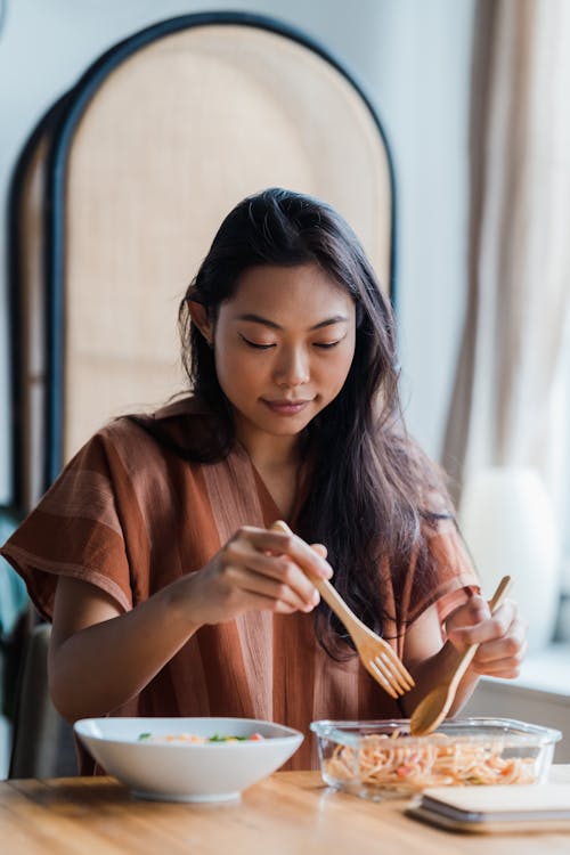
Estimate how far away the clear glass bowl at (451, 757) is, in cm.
150.5
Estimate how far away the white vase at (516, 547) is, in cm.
293.0
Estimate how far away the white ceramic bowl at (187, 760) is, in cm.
141.7
